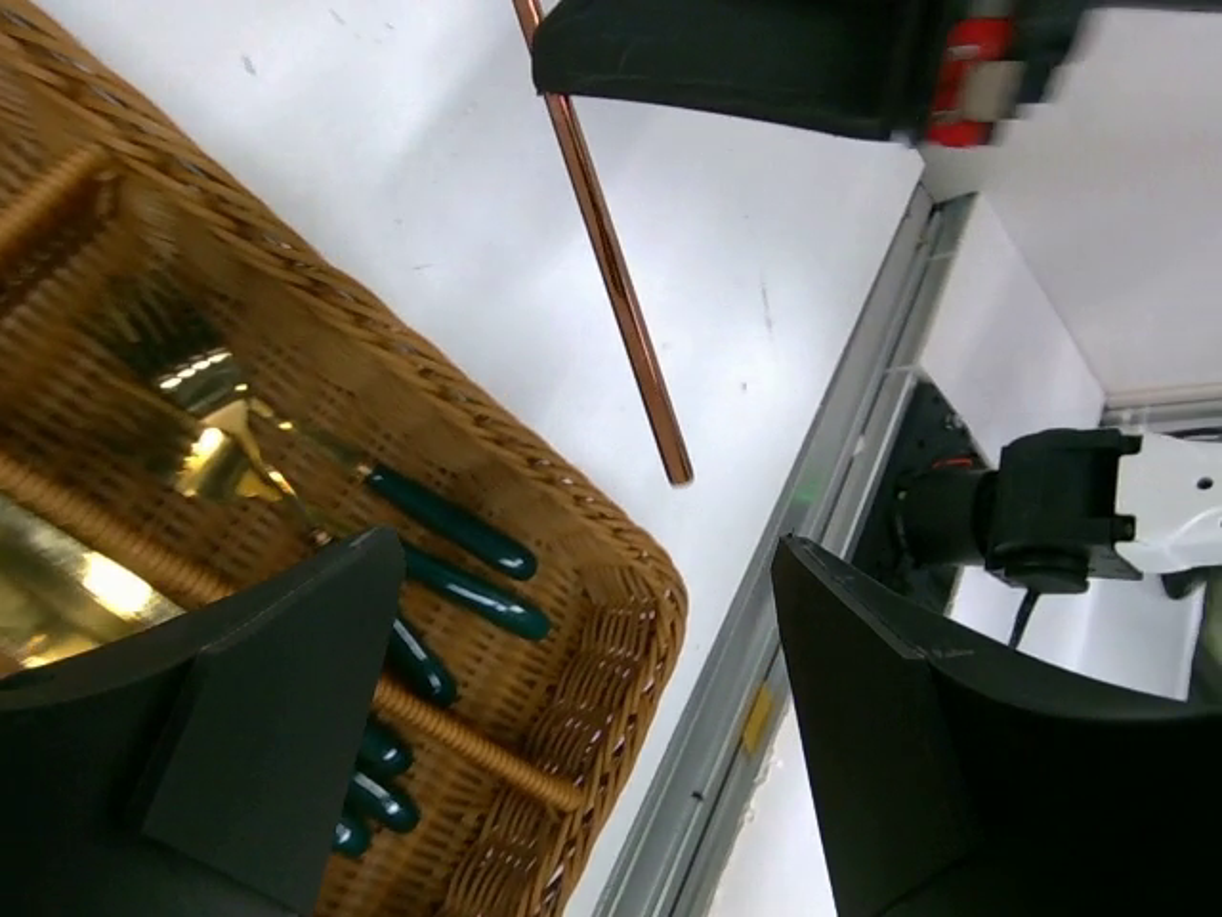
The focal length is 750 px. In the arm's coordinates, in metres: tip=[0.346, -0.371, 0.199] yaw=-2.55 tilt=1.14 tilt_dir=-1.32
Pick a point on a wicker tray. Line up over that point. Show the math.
Wicker tray: at (107, 195)
Spot straight below the gripper: (321, 560)
Error right in the image ≈ -0.083 m
Error up in the image ≈ 0.109 m
Image right, in the arm's axes = (cos(yaw), sin(yaw)) = (cos(-2.55), sin(-2.55)) = (-0.830, -0.558)
Image up, in the arm's axes = (-sin(yaw), cos(yaw)) = (0.558, -0.830)
Move = error right · image right + error up · image up = -0.083 · (-0.830, -0.558) + 0.109 · (0.558, -0.830) = (0.130, -0.044) m
New position = tip + move = (0.346, -0.371) + (0.130, -0.044) = (0.476, -0.415) m
Distance to move = √(0.130² + (-0.044)²) = 0.137 m
Already lined up (within 0.02 m)? 0.137 ≥ 0.02, so no
